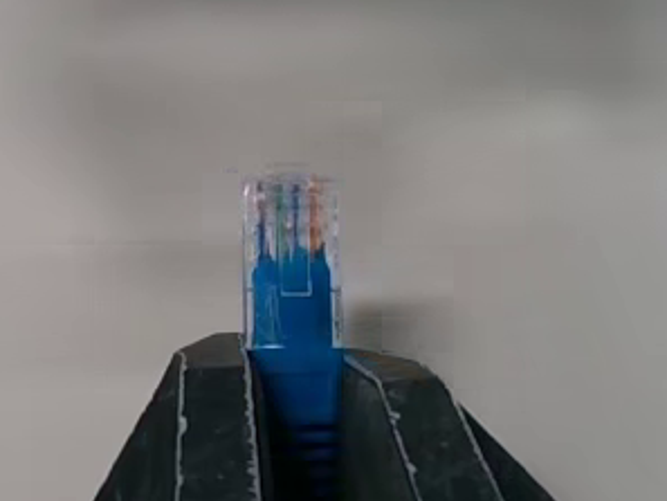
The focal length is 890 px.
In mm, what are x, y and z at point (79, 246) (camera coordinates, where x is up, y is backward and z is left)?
(1, -127, 37)

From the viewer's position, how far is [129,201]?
0.437 ft

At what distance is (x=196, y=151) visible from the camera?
0.464 feet

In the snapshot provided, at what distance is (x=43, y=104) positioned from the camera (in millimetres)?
148

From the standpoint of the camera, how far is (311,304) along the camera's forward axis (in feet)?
0.339

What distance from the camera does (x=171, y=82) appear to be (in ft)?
0.500

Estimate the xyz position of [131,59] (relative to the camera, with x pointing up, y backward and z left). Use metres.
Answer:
(0.033, -0.155, 0.035)

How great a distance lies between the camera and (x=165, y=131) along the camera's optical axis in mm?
145

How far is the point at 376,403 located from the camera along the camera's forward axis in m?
0.081

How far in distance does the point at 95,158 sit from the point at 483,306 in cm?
6.5

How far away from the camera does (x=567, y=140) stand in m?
0.153

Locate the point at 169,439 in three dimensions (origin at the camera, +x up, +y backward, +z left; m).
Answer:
(-0.015, -0.071, 0.013)

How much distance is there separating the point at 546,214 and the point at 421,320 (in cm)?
3.4

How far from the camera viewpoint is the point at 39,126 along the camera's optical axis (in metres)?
0.145
